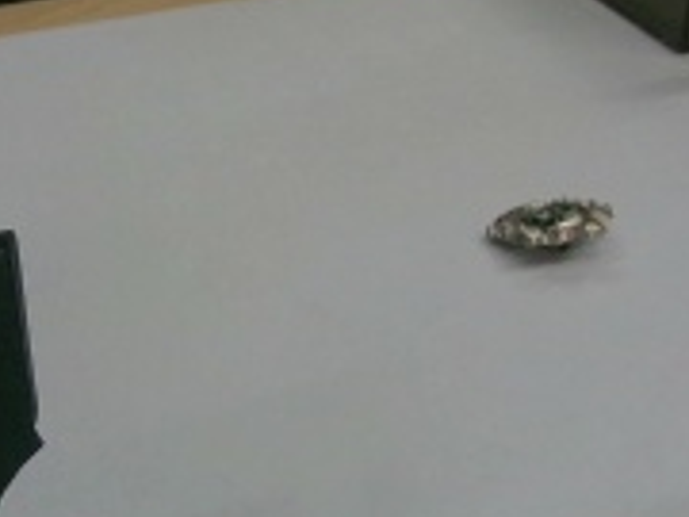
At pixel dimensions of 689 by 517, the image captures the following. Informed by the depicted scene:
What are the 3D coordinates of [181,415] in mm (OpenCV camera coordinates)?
(-43, 41, 221)

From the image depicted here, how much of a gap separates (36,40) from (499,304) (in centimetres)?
28.0

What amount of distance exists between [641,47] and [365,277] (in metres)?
0.20

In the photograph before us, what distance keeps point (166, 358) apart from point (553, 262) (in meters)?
0.12

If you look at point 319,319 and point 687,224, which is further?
point 687,224

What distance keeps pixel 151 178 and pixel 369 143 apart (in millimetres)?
83

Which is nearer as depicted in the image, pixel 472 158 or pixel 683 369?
pixel 683 369

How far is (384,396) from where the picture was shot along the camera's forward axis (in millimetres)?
223

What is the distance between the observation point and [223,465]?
208mm

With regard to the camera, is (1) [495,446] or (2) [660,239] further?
(2) [660,239]

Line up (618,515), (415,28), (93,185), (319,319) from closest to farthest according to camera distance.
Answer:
(618,515), (319,319), (93,185), (415,28)

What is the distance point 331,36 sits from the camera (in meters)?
0.39

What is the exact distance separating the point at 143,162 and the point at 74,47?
4.63 inches

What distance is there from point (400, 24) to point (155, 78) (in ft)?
0.39

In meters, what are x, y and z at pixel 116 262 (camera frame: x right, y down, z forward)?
(-0.074, 0.001, 0.272)

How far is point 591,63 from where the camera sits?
360 millimetres

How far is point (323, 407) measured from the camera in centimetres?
22.1

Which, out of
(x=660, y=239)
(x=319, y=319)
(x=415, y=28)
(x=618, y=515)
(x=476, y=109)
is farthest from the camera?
(x=415, y=28)

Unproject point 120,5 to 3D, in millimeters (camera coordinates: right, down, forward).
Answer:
(-130, -147, 482)

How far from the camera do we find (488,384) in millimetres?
224

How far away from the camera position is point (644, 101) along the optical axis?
0.33 meters

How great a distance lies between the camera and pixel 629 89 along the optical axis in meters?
0.34

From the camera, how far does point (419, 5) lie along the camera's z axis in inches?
16.39
